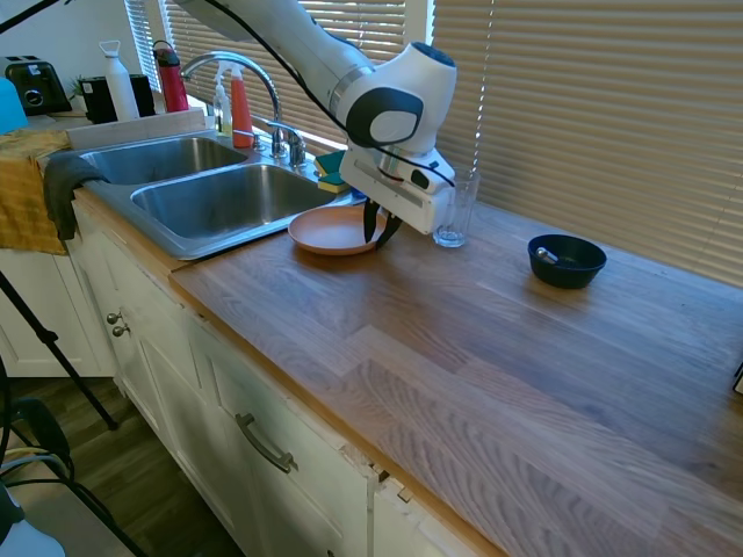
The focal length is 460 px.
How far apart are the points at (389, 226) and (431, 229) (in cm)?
9.1
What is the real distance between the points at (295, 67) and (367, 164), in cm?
18.9
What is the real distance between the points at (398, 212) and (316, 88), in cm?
22.9
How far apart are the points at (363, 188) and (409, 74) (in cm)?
22.8
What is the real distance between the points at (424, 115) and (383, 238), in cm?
24.6
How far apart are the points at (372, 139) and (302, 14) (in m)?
0.167
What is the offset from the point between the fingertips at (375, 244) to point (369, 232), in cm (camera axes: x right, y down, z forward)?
-1.1, -2.0, -1.6
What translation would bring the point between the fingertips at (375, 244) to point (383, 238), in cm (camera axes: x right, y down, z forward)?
1.4, -0.7, -3.6
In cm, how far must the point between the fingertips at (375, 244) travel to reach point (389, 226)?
6.6
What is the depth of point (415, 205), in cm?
71.5
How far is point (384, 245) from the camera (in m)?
0.810
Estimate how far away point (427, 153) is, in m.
0.671
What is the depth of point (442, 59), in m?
0.578
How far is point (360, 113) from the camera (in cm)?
55.8
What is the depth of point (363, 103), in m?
0.554
